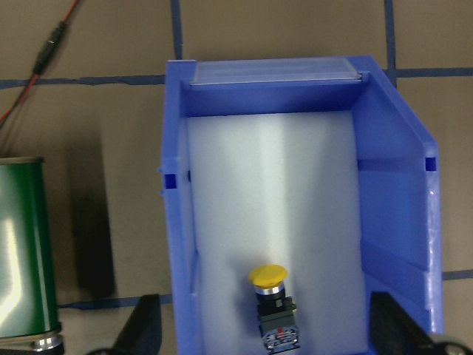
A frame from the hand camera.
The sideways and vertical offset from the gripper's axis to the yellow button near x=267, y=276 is 0.6 in right and 2.2 in down.
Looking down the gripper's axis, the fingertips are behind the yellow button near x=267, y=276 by 6.4 in.
